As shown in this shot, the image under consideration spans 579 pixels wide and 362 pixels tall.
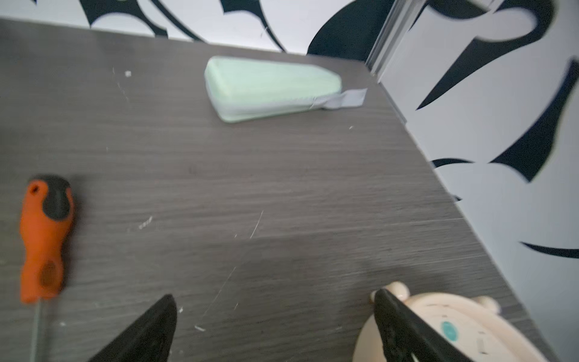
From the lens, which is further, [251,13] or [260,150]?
[251,13]

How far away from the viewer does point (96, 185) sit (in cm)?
17.9

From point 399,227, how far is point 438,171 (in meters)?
0.184

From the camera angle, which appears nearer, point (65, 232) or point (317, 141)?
point (65, 232)

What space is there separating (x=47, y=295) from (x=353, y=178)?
26.7 centimetres

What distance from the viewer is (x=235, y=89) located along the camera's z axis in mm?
219

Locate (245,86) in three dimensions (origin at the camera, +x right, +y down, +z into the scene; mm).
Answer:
(-38, -97, 224)

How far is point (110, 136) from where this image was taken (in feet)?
0.687

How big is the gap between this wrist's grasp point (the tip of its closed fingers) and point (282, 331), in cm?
7.2

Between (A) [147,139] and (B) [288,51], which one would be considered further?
(B) [288,51]

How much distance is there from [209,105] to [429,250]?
0.291 meters

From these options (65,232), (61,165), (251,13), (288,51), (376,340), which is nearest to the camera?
(376,340)

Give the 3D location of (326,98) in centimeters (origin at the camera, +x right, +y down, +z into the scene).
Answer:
(6.2, -10.2, 26.9)

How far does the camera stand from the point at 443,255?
8.02 inches

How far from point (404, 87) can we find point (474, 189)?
211 millimetres

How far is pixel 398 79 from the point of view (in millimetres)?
400

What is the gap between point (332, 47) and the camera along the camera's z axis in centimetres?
42.3

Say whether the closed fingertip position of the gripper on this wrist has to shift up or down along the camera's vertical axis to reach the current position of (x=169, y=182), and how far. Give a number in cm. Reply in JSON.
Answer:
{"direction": "up", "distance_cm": 4.9}

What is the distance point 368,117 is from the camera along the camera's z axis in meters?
0.312

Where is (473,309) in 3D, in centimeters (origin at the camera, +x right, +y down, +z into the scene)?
(13.2, 8.1, 13.7)

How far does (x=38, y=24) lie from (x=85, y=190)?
1.062ft

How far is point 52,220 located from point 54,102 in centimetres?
16.2

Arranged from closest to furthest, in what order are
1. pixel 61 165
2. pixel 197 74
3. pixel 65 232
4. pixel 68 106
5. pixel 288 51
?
pixel 65 232 → pixel 61 165 → pixel 68 106 → pixel 197 74 → pixel 288 51

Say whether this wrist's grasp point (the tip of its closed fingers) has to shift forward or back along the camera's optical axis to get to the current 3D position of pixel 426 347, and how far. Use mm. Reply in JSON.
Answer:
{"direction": "back", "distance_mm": 35}

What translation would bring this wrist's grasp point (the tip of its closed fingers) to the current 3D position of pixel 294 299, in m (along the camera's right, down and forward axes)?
(0.013, 0.036, 0.063)

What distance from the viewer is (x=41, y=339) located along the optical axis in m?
0.124

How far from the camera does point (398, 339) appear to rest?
0.076m
